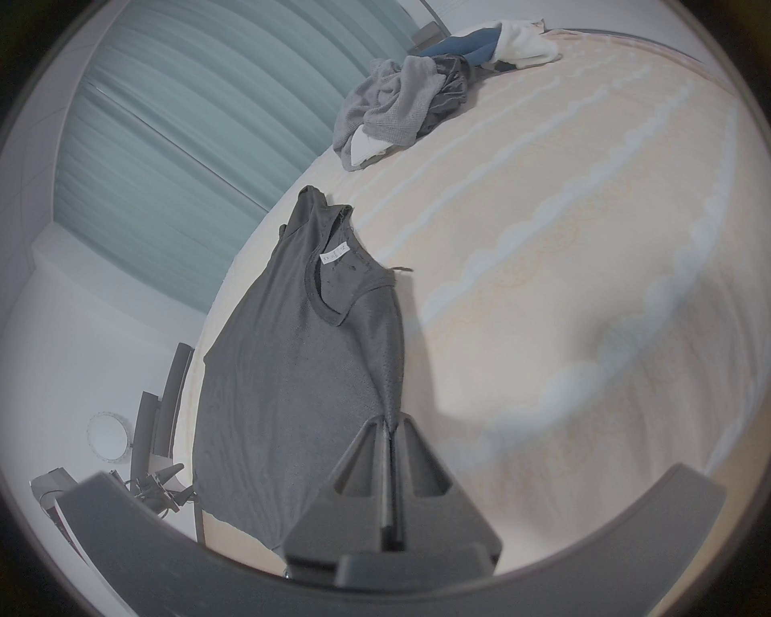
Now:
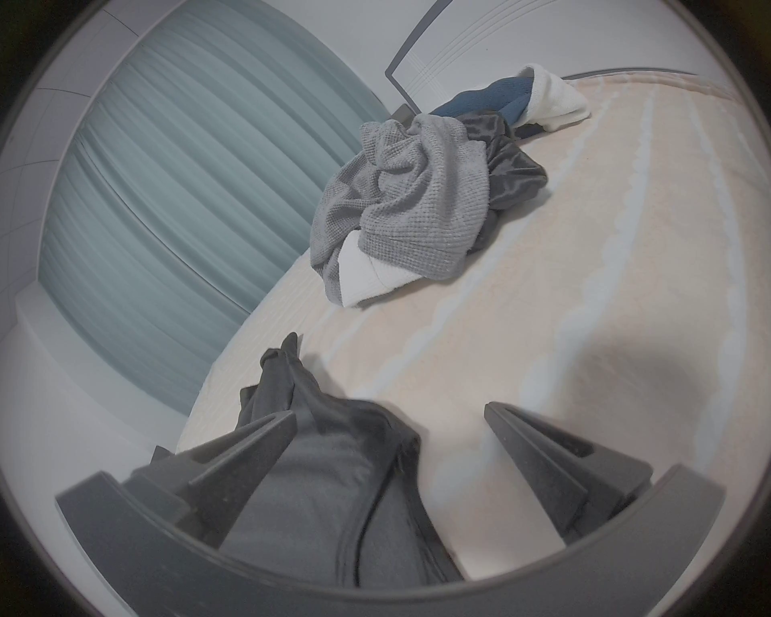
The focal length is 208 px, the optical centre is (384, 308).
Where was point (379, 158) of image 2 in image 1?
[378, 83]
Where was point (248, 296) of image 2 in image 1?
[265, 194]
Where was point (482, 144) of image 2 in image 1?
[443, 76]
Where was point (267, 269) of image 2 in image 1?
[284, 169]
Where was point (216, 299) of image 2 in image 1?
[236, 199]
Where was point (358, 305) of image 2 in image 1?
[360, 166]
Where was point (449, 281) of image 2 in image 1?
[406, 147]
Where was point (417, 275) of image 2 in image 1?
[390, 143]
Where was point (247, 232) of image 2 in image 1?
[268, 135]
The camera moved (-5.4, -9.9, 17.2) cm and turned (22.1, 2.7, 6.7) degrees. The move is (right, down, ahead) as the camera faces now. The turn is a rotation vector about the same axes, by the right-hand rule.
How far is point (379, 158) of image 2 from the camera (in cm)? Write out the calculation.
Match in image 1: (378, 83)
Lens distortion: too large to triangulate
Depth ≈ 16.6 cm
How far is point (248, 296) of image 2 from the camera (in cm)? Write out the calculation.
Match in image 1: (265, 194)
Lens distortion: too large to triangulate
Depth ≈ 132.5 cm
